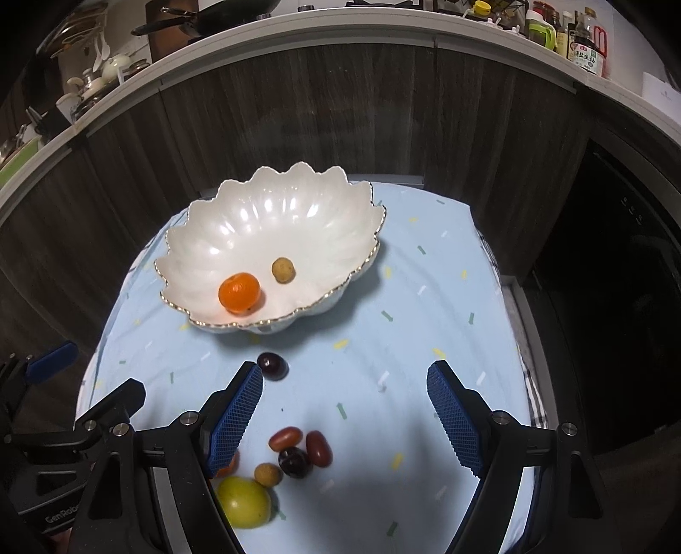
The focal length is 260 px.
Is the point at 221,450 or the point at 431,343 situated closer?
the point at 221,450

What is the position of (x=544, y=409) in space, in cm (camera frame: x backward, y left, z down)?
(-19.5, -20.8, 12.1)

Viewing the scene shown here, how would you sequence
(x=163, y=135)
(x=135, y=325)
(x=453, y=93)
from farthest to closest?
(x=163, y=135) → (x=453, y=93) → (x=135, y=325)

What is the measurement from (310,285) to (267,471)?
20.2cm

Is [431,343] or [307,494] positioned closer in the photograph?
[307,494]

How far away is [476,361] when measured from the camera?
0.753 feet

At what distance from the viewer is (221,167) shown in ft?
1.762

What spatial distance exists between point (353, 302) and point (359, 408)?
0.116 metres

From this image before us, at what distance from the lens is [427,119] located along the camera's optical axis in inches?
16.98

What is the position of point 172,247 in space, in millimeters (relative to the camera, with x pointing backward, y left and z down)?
(-288, 226, -60)

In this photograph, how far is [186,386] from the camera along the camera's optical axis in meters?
0.233

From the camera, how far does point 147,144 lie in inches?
17.74

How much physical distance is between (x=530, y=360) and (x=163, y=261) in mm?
962

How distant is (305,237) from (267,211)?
0.082 meters

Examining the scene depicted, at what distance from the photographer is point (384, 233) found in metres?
0.354

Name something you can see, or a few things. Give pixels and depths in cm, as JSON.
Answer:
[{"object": "yellow-green fruit", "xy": [244, 502], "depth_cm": 13.7}, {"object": "tangerine", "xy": [239, 293], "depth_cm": 25.7}, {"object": "small tan fruit", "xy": [283, 269], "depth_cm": 29.4}, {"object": "white scalloped bowl", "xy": [324, 209], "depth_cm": 36.0}, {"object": "blue cloth", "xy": [426, 298], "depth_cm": 28.3}, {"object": "dark grape", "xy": [273, 365], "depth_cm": 23.0}]

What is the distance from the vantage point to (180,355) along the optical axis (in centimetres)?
25.6

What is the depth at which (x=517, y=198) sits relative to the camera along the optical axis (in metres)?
0.546
